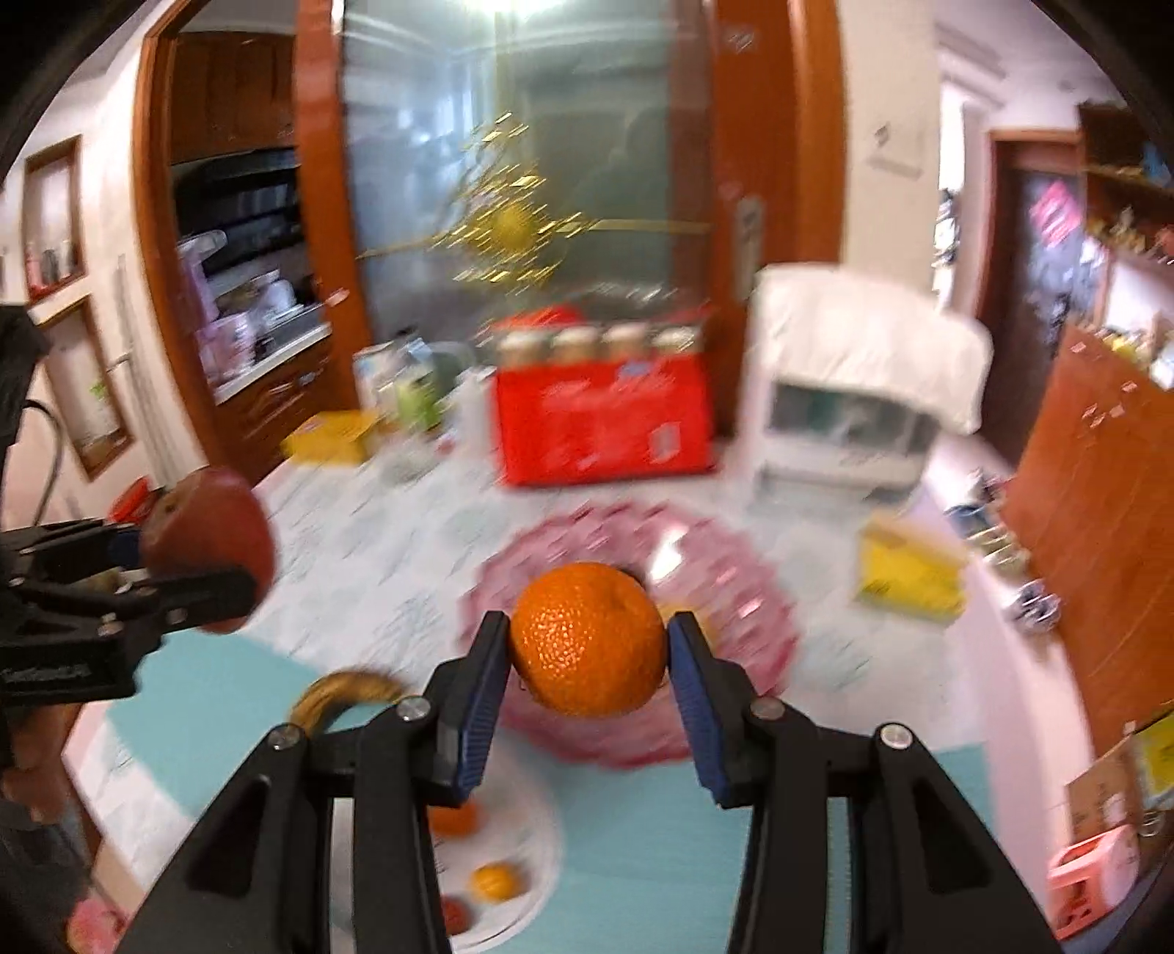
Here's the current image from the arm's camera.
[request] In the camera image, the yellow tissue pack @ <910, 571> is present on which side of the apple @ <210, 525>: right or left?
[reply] Right.
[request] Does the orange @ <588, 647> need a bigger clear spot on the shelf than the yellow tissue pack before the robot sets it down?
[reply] No.
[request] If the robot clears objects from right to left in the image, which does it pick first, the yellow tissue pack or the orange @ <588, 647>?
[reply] The yellow tissue pack.
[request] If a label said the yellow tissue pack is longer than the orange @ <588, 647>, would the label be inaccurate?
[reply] No.
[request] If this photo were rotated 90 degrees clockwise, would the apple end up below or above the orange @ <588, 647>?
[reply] Above.
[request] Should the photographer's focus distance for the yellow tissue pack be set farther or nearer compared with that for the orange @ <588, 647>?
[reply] Farther.
